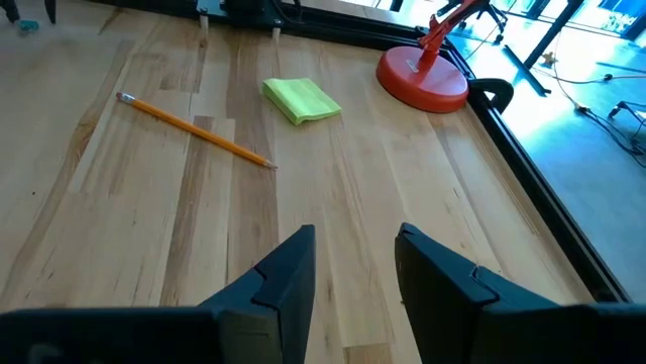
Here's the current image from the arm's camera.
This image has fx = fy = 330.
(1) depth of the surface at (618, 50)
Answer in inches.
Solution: 147.8in
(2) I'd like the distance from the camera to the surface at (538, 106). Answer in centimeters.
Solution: 248.1cm
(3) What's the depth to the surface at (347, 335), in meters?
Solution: 0.256m
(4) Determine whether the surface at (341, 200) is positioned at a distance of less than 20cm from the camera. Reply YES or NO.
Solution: NO
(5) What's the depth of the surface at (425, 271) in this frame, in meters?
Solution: 0.081m
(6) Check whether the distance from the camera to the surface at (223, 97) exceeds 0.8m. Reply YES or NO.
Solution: NO
